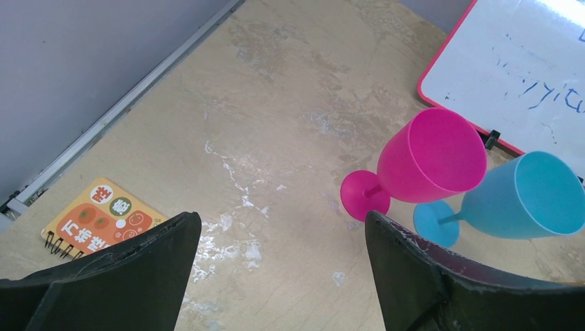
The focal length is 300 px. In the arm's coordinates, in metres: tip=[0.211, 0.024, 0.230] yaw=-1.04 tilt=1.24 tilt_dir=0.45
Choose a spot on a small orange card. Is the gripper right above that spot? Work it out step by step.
Small orange card: pixel (106, 216)
Going straight down, the gripper lands at: (245, 260)
Gap right in the image ~ -0.154 m
Gap up in the image ~ 0.040 m
Image right, in the arm's axes = (cos(yaw), sin(yaw)) = (cos(-1.04), sin(-1.04)) = (0.506, -0.862)
Image up, in the arm's axes = (-sin(yaw), cos(yaw)) = (0.862, 0.506)
Move = gap right * image right + gap up * image up = -0.154 * (0.506, -0.862) + 0.040 * (0.862, 0.506) = (-0.043, 0.153) m
Goal = tip + move = (0.211, 0.024) + (-0.043, 0.153) = (0.168, 0.177) m
Length of the move = sqrt((-0.043)**2 + 0.153**2) = 0.159 m
Lined up (within 0.02 m)? 0.159 >= 0.02, so no
